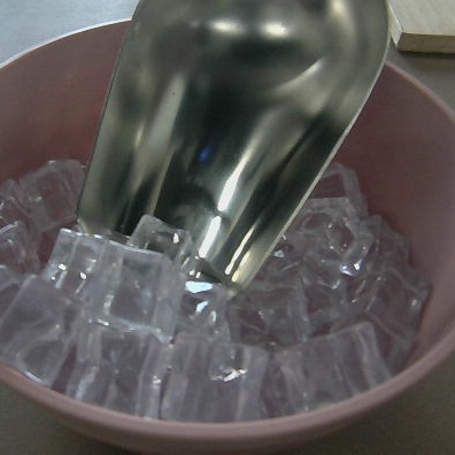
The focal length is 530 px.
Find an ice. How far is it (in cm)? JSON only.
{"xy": [200, 398], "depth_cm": 15.3}
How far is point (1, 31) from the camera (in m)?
0.45
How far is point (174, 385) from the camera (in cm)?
15.4
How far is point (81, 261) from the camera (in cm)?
17.9
